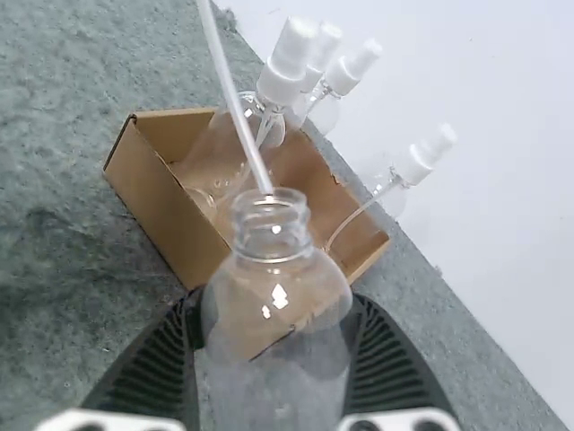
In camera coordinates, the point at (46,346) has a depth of 18 cm.
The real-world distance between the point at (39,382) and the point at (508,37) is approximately 43 cm.
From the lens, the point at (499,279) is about 43 cm away.
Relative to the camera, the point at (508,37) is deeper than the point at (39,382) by 20 cm.
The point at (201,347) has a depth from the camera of 12 cm.
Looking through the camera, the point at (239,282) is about 11 cm away.
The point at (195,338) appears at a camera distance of 12 cm.
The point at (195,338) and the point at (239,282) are 2 cm apart.
